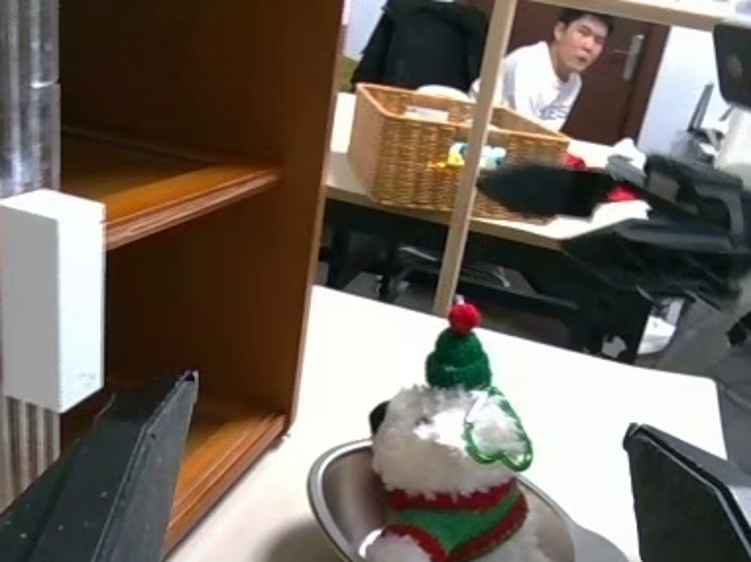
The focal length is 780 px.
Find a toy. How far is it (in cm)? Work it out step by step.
Location: (459, 545)
Edges: (383, 479), (529, 447)
Span in the image = sqrt((529 - 383)**2 + (479 - 447)**2) = 149 px
Real span ~ 6.9 cm
Depth = focal length * real span / span in the image = 780 * 6.9 / 149 = 36.1 cm
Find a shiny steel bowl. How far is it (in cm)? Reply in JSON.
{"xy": [346, 492], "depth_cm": 39.2}
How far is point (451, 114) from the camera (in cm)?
126.1
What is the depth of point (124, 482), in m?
0.079
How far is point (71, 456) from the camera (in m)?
0.082
